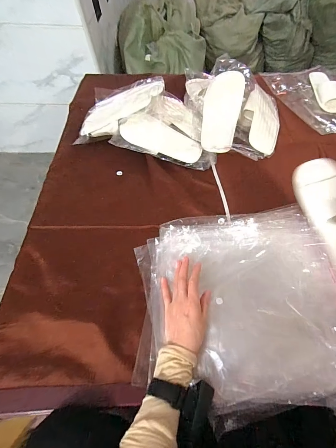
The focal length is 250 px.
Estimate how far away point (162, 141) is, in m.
0.678
